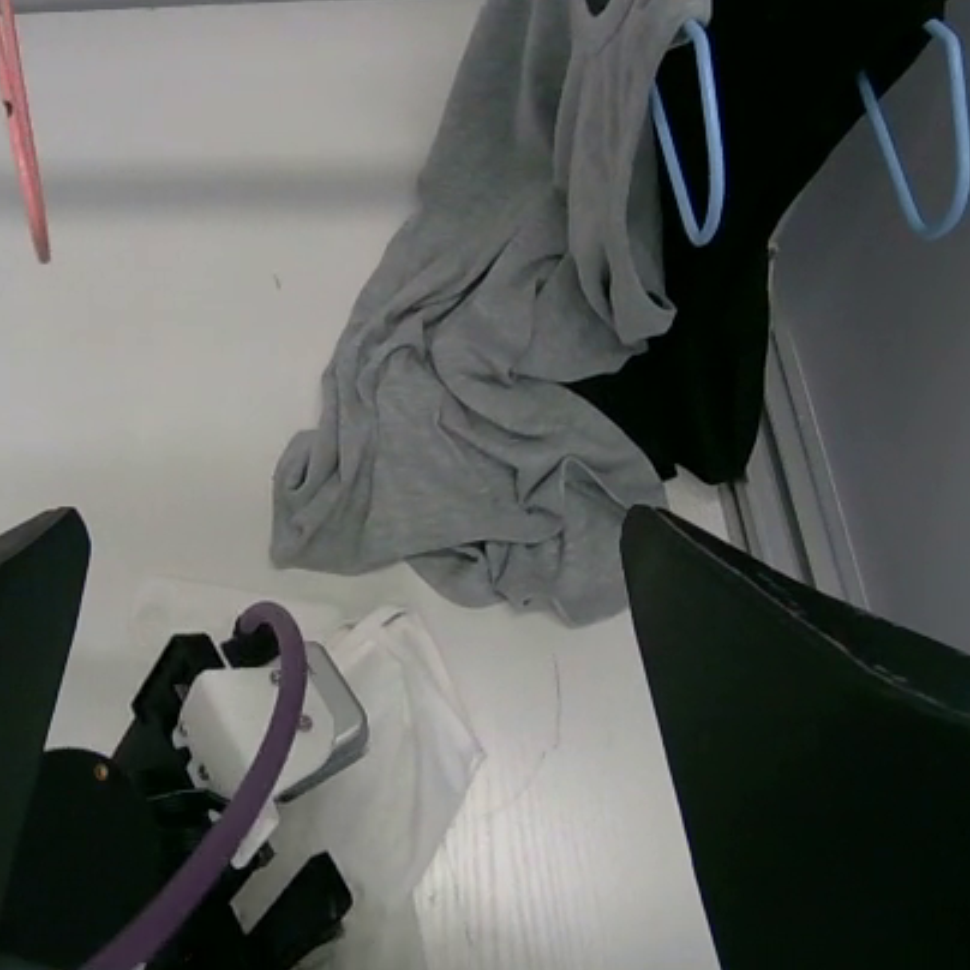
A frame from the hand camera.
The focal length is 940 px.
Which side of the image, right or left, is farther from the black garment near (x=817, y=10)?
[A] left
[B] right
A
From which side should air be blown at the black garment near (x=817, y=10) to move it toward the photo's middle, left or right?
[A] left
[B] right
B
